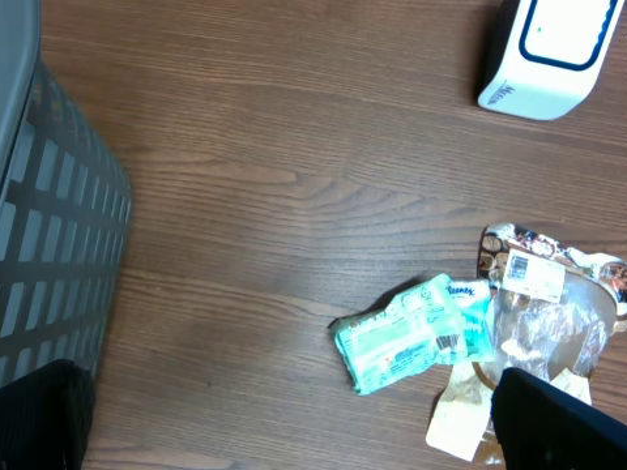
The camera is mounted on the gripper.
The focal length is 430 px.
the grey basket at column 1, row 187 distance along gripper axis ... 76 millimeters
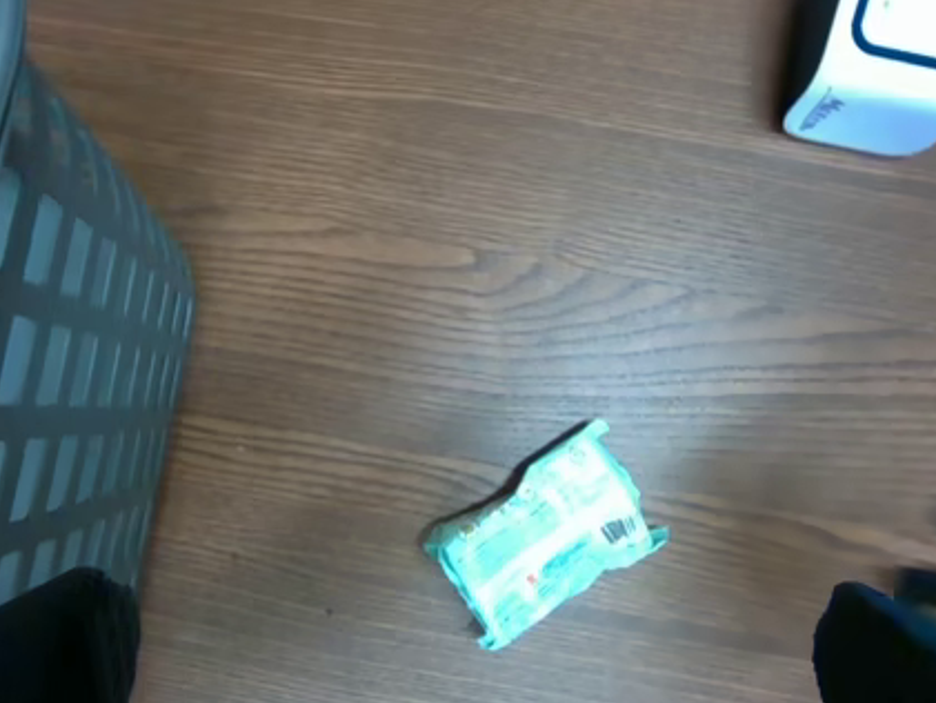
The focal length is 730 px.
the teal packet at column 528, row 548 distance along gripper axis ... 230 millimeters
